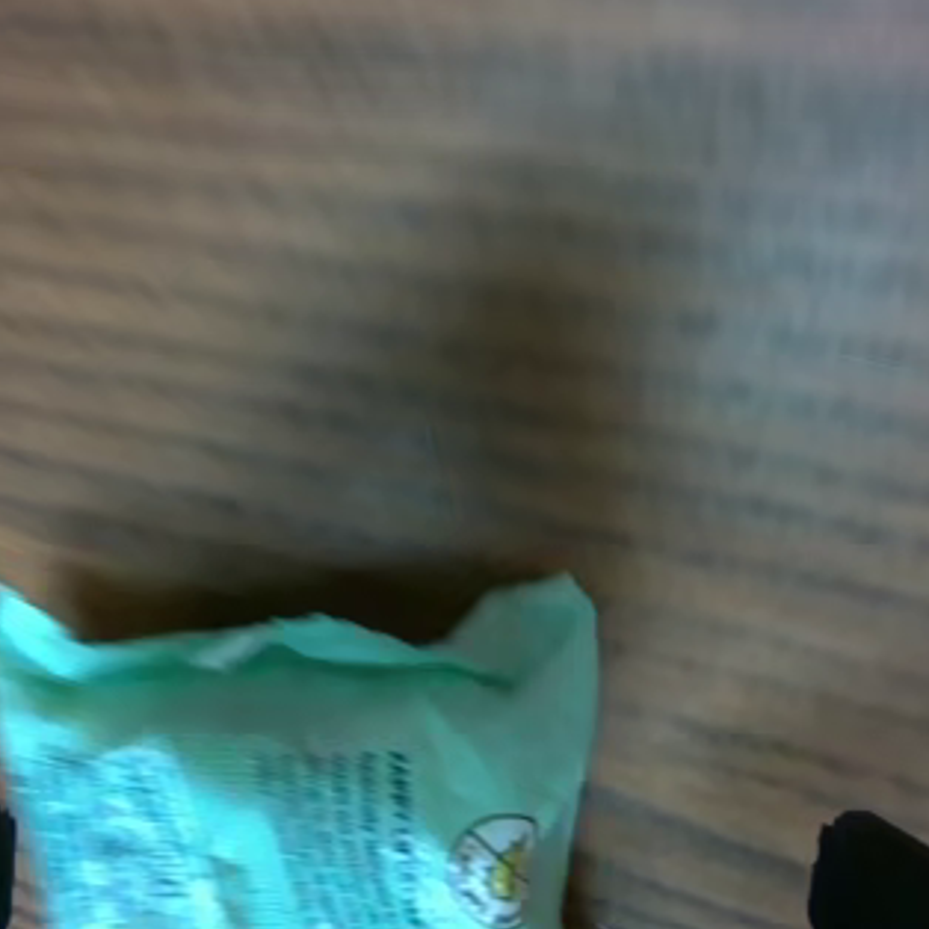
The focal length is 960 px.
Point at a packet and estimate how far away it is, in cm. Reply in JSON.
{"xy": [297, 779], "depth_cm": 10.6}
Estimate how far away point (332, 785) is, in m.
0.10
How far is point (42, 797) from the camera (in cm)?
11.5
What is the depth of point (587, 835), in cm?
13.3
